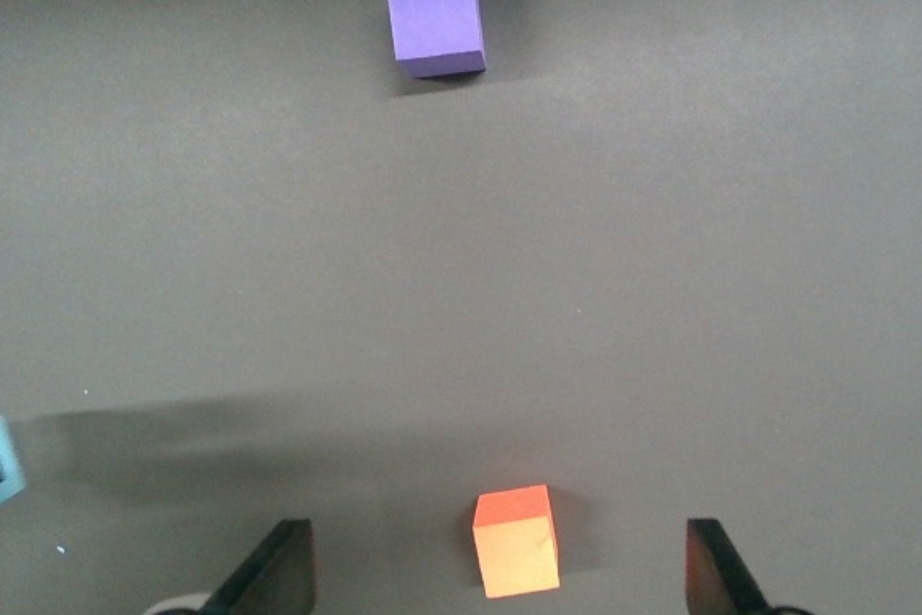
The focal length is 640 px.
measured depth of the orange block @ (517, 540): 19.8 inches.
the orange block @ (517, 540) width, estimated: 2.6 inches.
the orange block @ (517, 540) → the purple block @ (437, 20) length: 15.6 inches.
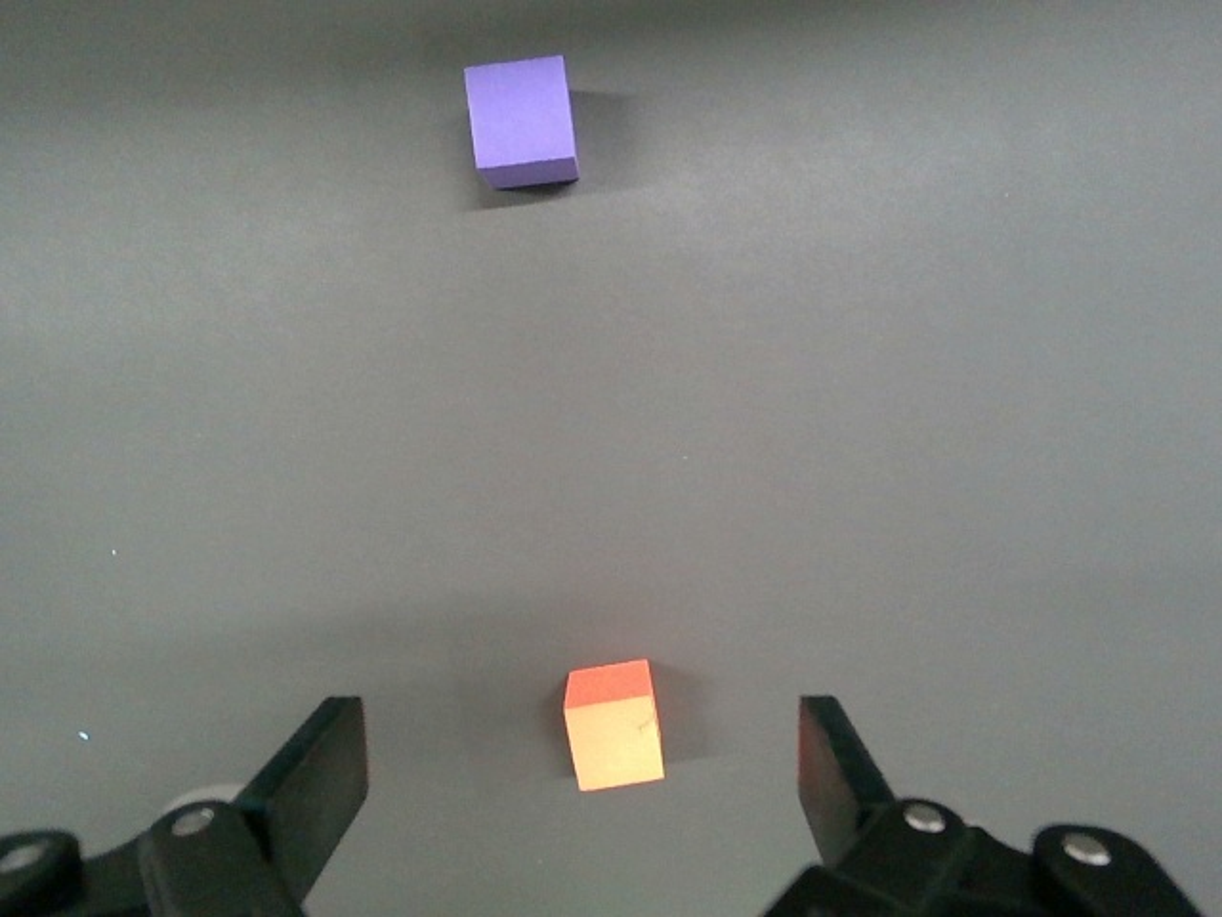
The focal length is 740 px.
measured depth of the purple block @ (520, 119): 17.8 inches.
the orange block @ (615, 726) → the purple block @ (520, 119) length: 15.8 inches.
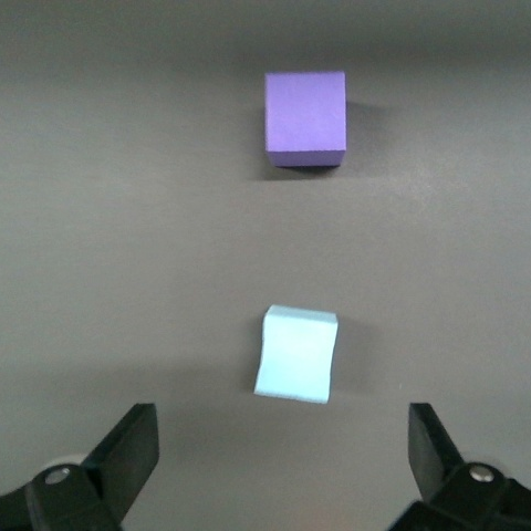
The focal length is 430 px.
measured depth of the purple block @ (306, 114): 13.1 inches.
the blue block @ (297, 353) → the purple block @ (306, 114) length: 7.6 inches.
